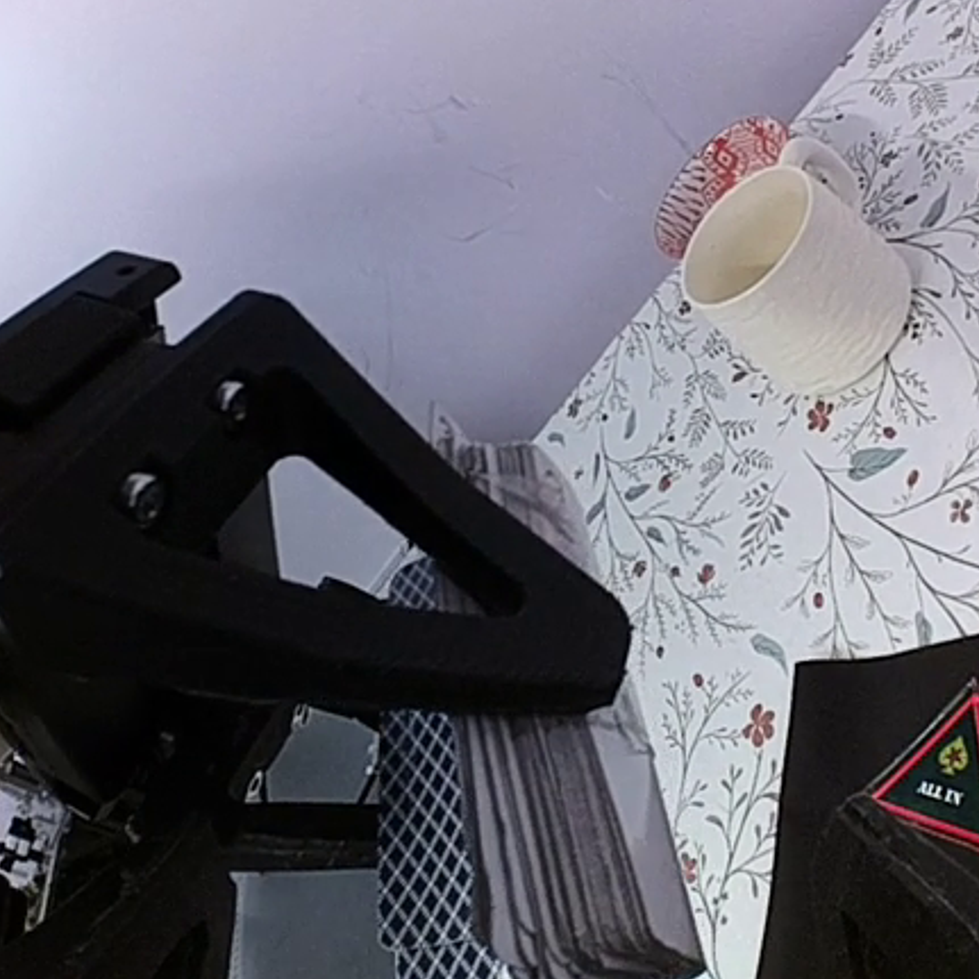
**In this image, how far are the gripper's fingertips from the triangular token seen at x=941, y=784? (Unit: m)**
About 0.226 metres

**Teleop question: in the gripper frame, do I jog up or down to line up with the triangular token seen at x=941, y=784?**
Down

